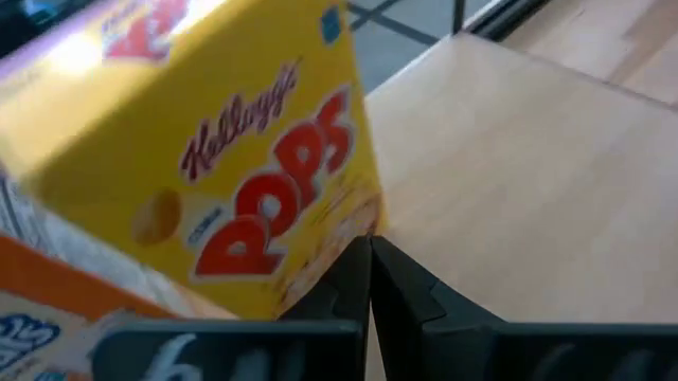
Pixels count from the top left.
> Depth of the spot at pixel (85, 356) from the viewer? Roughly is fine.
Around 11 centimetres
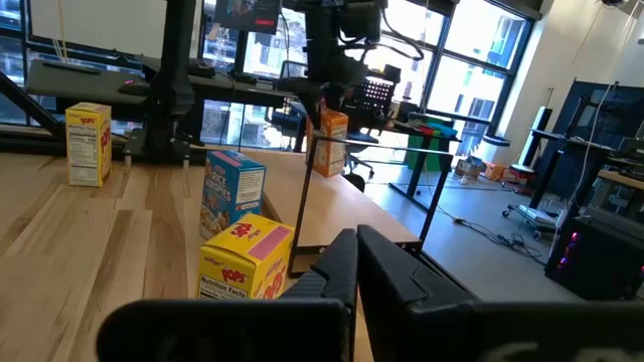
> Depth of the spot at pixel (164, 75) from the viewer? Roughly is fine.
Around 62 centimetres
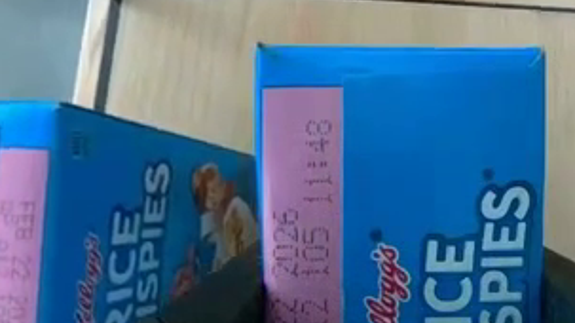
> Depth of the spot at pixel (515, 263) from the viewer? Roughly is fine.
Around 8 centimetres
